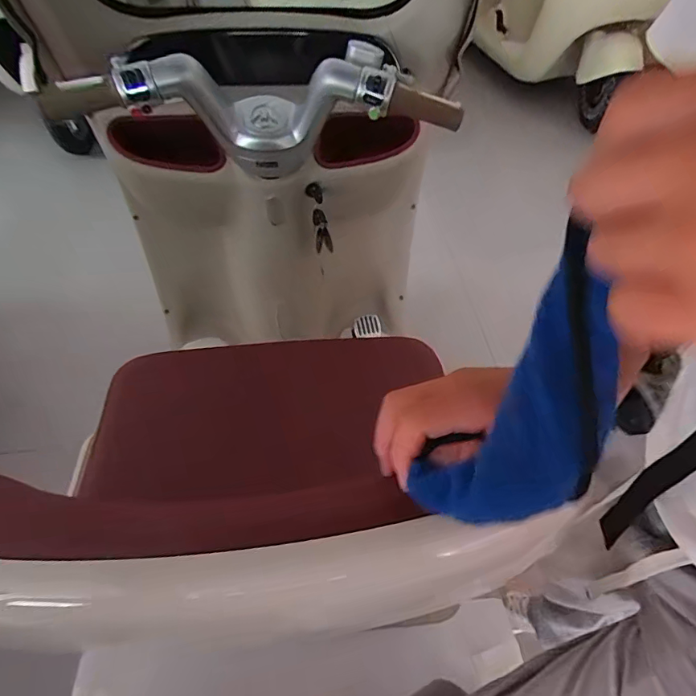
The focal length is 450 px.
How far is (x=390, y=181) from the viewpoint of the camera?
1.062 metres

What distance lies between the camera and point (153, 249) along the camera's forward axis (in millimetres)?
1226

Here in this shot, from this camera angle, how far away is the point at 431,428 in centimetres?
25.6

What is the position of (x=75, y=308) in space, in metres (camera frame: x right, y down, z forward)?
(-1.206, -0.176, 2.006)

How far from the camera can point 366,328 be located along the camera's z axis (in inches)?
49.00

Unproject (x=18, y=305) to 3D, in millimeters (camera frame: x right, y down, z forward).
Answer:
(-1358, -177, 1864)

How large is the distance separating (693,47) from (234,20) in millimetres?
862

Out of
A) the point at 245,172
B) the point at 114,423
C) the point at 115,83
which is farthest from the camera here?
the point at 245,172

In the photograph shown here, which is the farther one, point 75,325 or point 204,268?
point 75,325

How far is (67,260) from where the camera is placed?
1820 mm

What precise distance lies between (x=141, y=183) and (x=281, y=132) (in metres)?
0.395

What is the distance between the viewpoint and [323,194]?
0.973 metres

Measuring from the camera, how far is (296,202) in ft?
3.146

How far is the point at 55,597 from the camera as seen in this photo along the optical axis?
0.777 feet

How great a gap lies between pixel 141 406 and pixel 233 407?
5.86 inches

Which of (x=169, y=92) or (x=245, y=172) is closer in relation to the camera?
(x=169, y=92)

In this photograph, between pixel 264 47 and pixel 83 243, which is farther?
pixel 83 243

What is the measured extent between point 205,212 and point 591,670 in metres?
1.116

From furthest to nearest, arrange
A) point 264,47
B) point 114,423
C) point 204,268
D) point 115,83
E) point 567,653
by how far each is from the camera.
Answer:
point 204,268, point 264,47, point 114,423, point 115,83, point 567,653

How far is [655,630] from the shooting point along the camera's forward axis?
13.61 inches

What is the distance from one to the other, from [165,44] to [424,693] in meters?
1.195

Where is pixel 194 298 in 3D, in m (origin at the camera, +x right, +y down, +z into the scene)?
(-0.470, -0.152, 1.391)

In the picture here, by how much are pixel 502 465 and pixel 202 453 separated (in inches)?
26.51
